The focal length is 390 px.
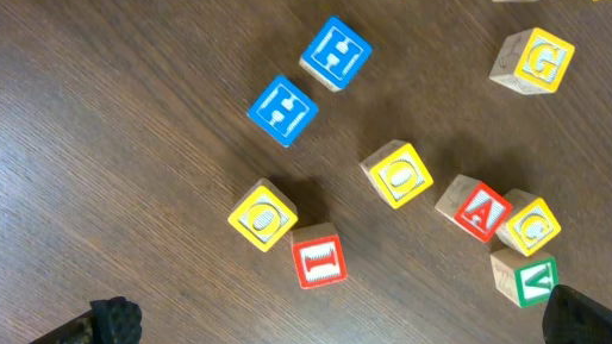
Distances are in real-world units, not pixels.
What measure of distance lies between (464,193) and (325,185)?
9.1cm

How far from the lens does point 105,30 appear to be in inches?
9.49

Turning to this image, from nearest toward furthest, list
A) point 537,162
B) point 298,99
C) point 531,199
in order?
point 298,99 < point 531,199 < point 537,162

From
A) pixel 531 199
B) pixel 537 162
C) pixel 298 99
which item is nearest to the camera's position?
pixel 298 99

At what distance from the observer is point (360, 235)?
0.27m

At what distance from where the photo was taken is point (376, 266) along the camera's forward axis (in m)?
0.27

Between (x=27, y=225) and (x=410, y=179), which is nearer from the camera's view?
(x=410, y=179)

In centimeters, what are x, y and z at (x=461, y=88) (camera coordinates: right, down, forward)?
(10.6, -5.7, 25.7)

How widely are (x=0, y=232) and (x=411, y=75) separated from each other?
28.2 cm

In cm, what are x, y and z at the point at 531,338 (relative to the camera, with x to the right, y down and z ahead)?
(17.7, 13.1, 28.7)

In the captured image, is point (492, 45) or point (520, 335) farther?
point (520, 335)

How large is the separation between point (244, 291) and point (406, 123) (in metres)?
0.16

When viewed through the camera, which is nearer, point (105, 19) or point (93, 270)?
point (105, 19)

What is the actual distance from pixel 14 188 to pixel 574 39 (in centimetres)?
38.1

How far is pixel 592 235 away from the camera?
277 mm

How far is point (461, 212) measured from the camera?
238 mm

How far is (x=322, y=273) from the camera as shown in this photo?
0.781 feet

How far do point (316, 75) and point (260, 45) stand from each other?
1.71 inches

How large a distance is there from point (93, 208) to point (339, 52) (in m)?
0.18

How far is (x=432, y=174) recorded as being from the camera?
264 mm

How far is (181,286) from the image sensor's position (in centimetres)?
26.5

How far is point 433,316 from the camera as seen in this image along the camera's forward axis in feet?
0.92

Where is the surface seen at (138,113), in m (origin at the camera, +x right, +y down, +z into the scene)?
(-0.104, -0.036, 0.248)
